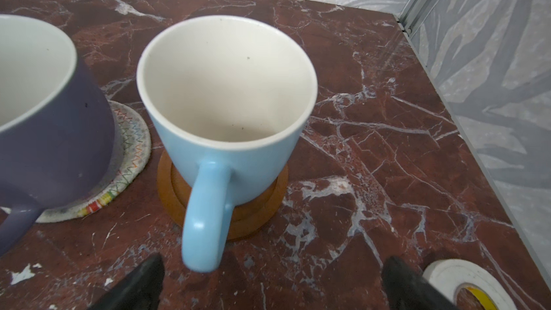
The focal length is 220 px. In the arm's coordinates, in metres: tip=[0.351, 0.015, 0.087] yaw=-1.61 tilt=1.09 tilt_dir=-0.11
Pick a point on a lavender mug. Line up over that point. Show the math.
Lavender mug: at (43, 145)
Where the gripper would land: (251, 284)
Offset right in the image ~ -0.111 m
Offset up in the image ~ 0.050 m
Image right, in the arm's axes = (cos(yaw), sin(yaw)) = (cos(-1.61), sin(-1.61)) = (-0.039, -0.999)
Image up, in the arm's axes = (-sin(yaw), cos(yaw)) = (0.999, -0.039)
Move = offset right * image right + offset up * image up = -0.111 * (-0.039, -0.999) + 0.050 * (0.999, -0.039) = (0.054, 0.109) m
New position = tip + move = (0.351, 0.015) + (0.054, 0.109) = (0.405, 0.124) m
Distance to move = sqrt(0.054**2 + 0.109**2) = 0.122 m
Already lined up (within 0.02 m)? 0.122 >= 0.02, so no
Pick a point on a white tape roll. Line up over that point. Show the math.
White tape roll: at (452, 275)
Where the gripper would land: (251, 284)
Offset right in the image ~ 0.154 m
Offset up in the image ~ 0.005 m
Image right, in the arm's axes = (cos(yaw), sin(yaw)) = (cos(-1.61), sin(-1.61)) = (-0.039, -0.999)
Image up, in the arm's axes = (-sin(yaw), cos(yaw)) = (0.999, -0.039)
Move = offset right * image right + offset up * image up = 0.154 * (-0.039, -0.999) + 0.005 * (0.999, -0.039) = (-0.001, -0.154) m
New position = tip + move = (0.351, 0.015) + (-0.001, -0.154) = (0.350, -0.139) m
Distance to move = sqrt((-0.001)**2 + (-0.154)**2) = 0.154 m
Already lined up (within 0.02 m)? 0.154 >= 0.02, so no
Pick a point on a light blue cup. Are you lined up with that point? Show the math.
Light blue cup: at (226, 78)
Where the gripper would land: (251, 284)
Offset right in the image ~ -0.028 m
Offset up in the image ~ 0.108 m
Image right, in the arm's axes = (cos(yaw), sin(yaw)) = (cos(-1.61), sin(-1.61)) = (-0.039, -0.999)
Image up, in the arm's axes = (-sin(yaw), cos(yaw)) = (0.999, -0.039)
Move = offset right * image right + offset up * image up = -0.028 * (-0.039, -0.999) + 0.108 * (0.999, -0.039) = (0.109, 0.024) m
New position = tip + move = (0.351, 0.015) + (0.109, 0.024) = (0.460, 0.039) m
Distance to move = sqrt(0.109**2 + 0.024**2) = 0.112 m
Lined up (within 0.02 m)? 0.112 >= 0.02, so no
